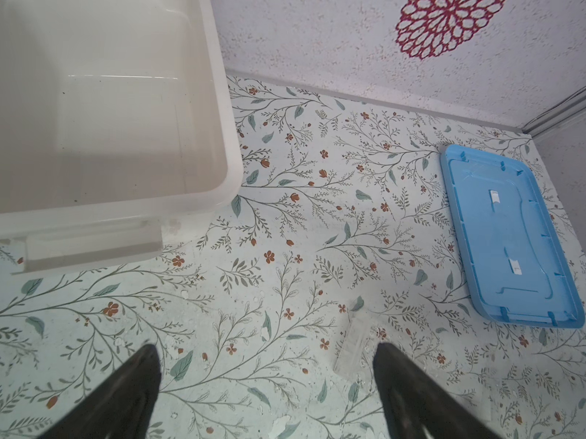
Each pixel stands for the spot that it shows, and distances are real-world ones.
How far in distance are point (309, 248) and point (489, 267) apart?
35.4 cm

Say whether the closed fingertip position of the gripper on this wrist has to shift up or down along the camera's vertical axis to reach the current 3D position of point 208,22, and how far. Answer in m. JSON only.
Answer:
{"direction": "up", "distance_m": 0.240}

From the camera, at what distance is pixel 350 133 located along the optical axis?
1.646 ft

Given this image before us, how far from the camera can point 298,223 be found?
15.67 inches

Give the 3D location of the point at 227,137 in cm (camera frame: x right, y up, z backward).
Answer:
(-5.8, 6.7, -20.9)

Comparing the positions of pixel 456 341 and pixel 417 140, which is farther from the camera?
pixel 417 140

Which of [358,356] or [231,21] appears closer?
[358,356]

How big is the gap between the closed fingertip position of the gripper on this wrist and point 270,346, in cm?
25.5

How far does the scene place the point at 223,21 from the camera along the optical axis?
0.41m

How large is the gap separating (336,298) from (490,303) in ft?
0.96

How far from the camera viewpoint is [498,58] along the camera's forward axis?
1.783 feet

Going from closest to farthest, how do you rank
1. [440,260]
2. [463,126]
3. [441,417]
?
[441,417]
[440,260]
[463,126]

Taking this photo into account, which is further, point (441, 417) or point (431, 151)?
point (431, 151)

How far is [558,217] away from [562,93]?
27.9 centimetres

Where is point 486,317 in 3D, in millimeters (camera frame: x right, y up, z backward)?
(322, -154, -448)

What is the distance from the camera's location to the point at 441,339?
0.41m

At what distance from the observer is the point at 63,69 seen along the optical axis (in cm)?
34.3

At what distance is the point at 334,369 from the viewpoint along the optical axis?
342 mm

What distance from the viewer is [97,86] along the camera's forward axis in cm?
36.5

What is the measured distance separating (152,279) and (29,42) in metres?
0.33

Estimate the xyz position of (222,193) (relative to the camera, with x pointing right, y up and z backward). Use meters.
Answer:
(-0.057, 0.020, -0.192)

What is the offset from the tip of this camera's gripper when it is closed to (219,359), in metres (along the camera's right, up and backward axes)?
(-0.082, -0.113, -0.207)

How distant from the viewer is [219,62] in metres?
0.23

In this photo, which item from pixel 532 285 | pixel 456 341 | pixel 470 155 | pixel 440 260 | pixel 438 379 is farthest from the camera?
pixel 470 155

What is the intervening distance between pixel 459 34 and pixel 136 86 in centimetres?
58.9

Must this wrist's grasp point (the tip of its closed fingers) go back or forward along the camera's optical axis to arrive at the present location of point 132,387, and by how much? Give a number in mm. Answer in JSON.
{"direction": "back", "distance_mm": 23}

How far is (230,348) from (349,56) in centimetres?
52.8
